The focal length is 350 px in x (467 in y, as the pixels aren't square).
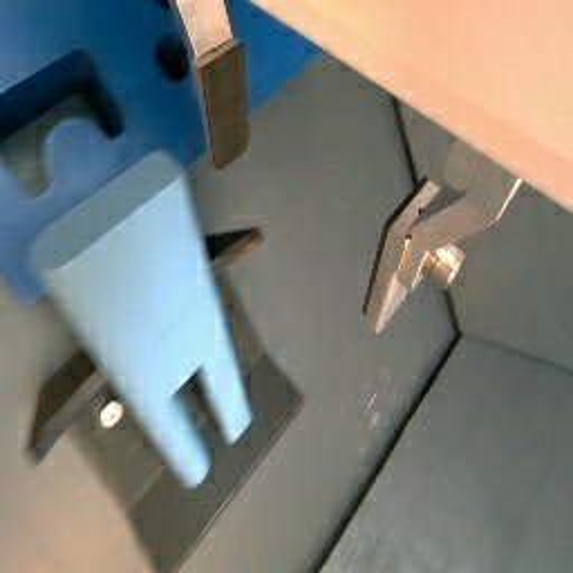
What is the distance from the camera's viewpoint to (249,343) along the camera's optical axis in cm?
25.4

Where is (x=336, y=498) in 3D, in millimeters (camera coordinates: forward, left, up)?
(313, -51, -143)

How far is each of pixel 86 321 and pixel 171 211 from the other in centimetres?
4.1

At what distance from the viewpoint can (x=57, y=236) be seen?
4.39 inches

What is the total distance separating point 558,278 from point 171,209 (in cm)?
38.9

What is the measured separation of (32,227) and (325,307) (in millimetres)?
211

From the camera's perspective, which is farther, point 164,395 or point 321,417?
point 321,417

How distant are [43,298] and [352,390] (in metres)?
0.244

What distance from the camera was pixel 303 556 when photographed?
29.5 cm

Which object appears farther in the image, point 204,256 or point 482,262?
point 482,262

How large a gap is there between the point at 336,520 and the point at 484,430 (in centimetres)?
16.5

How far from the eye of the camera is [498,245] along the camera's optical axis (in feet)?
1.145

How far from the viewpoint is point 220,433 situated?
9.21 inches

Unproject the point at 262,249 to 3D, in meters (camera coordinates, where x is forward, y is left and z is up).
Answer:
(0.264, 0.013, 0.021)

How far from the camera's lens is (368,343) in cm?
32.6

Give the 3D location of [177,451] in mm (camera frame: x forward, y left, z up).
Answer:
(187, 55, -67)

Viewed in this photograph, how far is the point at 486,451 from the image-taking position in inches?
13.35

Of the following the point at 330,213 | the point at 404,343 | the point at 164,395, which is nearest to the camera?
the point at 164,395

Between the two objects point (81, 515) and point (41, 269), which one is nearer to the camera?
point (41, 269)

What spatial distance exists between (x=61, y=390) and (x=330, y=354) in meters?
0.203

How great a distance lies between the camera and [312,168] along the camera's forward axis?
285 mm

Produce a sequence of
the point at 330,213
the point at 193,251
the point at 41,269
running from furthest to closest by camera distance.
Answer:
1. the point at 330,213
2. the point at 193,251
3. the point at 41,269

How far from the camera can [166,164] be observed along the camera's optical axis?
0.411 feet
